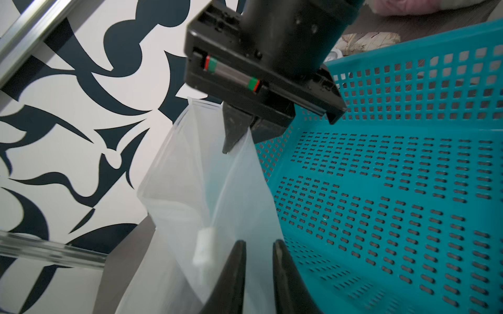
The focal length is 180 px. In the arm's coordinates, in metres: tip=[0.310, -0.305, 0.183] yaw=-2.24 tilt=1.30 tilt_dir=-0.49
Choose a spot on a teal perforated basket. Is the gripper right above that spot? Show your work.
Teal perforated basket: pixel (386, 184)
Spot straight below the gripper: (337, 294)
Offset right in the image: about 0.096 m
Offset up in the image: about 0.098 m
Image right, in the arm's axes = (cos(yaw), sin(yaw)) = (cos(-2.24), sin(-2.24)) = (-0.620, -0.784)
Image up, in the arm's axes = (-sin(yaw), cos(yaw)) = (0.784, -0.620)
Move = offset right * image right + offset up * image up = 0.096 * (-0.620, -0.784) + 0.098 * (0.784, -0.620) = (0.017, -0.136) m
Goal = tip + move = (0.310, -0.305) + (0.017, -0.136) = (0.327, -0.441) m
Distance to move = sqrt(0.017^2 + (-0.136)^2) = 0.137 m
Lined up (within 0.02 m)? 0.137 >= 0.02, so no
